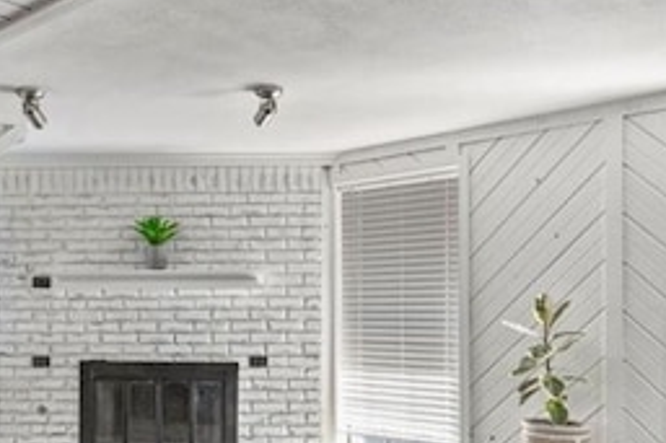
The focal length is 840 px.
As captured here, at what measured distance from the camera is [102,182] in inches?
207

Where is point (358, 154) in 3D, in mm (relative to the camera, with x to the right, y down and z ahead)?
(130, -406, 5443)

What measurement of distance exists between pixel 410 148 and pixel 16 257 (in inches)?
99.0

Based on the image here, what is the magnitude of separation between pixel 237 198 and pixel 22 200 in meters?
1.38

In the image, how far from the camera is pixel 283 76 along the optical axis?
366 cm

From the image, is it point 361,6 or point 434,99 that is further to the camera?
point 434,99

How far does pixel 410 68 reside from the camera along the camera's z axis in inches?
145

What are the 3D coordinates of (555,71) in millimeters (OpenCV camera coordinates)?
(891, -610, 3879)

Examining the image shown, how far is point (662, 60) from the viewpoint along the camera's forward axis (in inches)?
150

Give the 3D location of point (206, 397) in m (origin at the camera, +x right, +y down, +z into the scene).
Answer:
(-0.81, 1.12, 5.24)

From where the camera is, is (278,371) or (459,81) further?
(278,371)

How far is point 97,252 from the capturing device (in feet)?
17.0

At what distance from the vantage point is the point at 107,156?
206 inches

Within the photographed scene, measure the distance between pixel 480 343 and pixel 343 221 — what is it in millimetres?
1189

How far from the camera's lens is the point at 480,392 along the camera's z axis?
4.95 metres

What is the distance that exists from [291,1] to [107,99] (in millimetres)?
1465

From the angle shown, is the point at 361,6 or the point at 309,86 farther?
the point at 309,86

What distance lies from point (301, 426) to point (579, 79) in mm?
2593

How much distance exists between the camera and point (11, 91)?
368 centimetres

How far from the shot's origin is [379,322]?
5.38 metres

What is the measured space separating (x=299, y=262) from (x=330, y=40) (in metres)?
2.43

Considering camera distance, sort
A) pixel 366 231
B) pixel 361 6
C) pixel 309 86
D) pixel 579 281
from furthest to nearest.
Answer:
pixel 366 231 → pixel 579 281 → pixel 309 86 → pixel 361 6

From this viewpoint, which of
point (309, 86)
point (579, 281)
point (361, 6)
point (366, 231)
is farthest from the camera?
point (366, 231)
